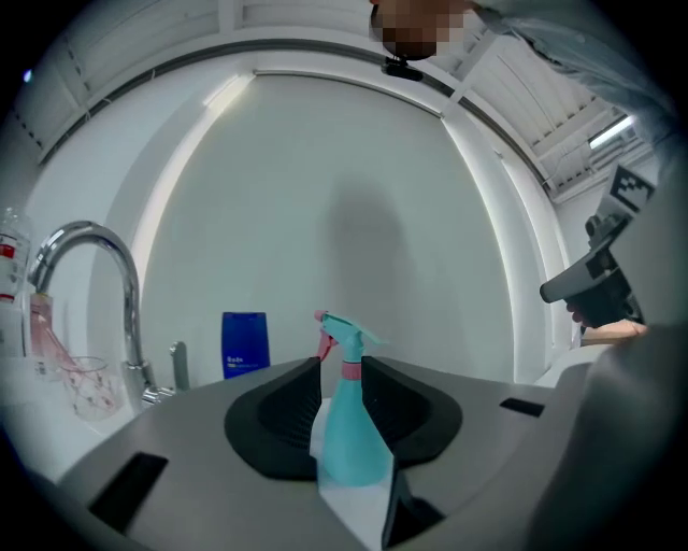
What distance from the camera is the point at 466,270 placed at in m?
0.57

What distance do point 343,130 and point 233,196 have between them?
56.2cm

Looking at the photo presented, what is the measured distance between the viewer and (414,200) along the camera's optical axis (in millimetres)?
577

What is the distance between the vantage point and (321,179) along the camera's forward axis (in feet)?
1.60

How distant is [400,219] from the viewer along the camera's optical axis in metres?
0.53

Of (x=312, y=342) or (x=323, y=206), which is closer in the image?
(x=312, y=342)

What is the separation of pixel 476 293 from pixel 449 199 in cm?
45.1

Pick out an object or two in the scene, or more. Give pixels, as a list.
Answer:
- ceiling light (612, 132)
- spray bottle (349, 429)

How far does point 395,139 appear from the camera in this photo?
0.67m

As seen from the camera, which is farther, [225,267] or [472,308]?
[472,308]

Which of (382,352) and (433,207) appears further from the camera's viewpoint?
(433,207)

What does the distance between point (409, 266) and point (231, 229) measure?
0.53 metres

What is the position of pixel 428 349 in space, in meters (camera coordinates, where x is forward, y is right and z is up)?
(0.451, 0.265, -0.228)

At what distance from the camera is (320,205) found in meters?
0.47

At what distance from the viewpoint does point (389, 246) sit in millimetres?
492

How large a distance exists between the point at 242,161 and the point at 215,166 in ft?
0.32

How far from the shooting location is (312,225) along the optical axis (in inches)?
17.45

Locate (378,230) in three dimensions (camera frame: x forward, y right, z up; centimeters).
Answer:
(49.5, 11.1, 14.5)
